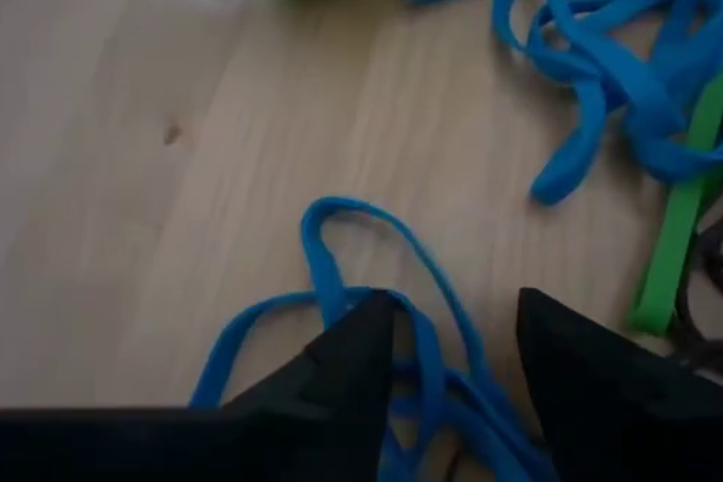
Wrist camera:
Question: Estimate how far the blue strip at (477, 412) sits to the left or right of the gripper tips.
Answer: 3 millimetres to the right, more or less.

